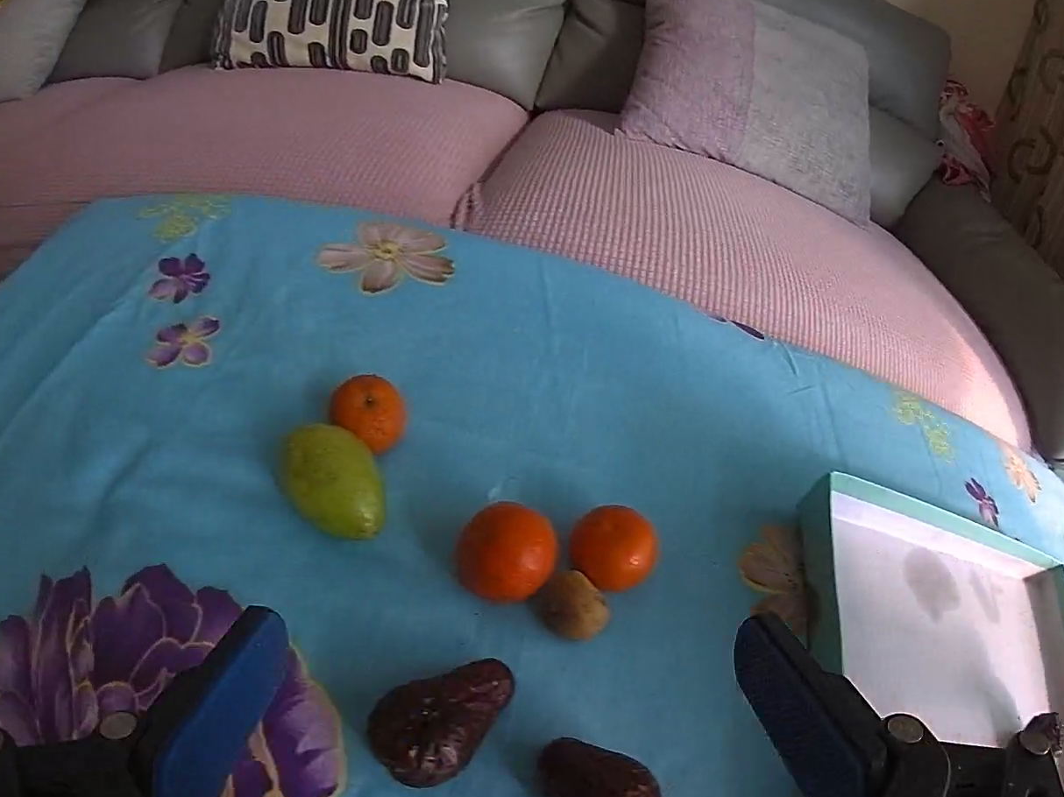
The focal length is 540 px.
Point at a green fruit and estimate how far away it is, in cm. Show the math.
Pixel: (334, 486)
Edge pixels: (333, 426), (333, 535)
Size in pixels = 535 - 426 = 109 px
True size ≈ 4.3 cm
Depth = focal length × true size / size in pixels = 540 × 4.3 / 109 = 21.3 cm
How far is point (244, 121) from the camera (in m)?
0.464
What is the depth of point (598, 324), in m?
0.326
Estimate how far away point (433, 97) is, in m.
0.609
